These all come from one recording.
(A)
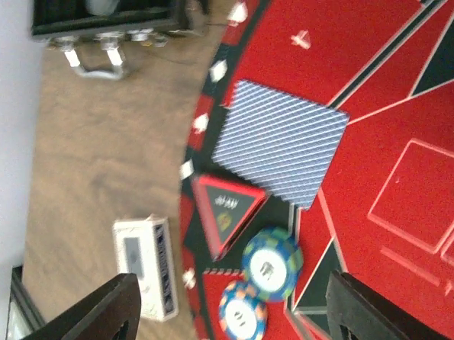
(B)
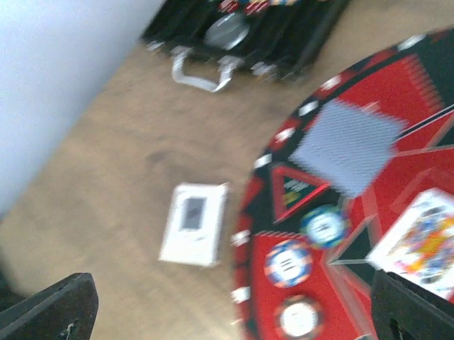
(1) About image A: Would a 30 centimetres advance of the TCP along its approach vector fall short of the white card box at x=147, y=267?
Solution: No
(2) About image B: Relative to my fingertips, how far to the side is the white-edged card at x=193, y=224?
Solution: Left 4.4 centimetres
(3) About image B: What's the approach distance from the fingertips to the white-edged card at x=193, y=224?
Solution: 21.8 centimetres
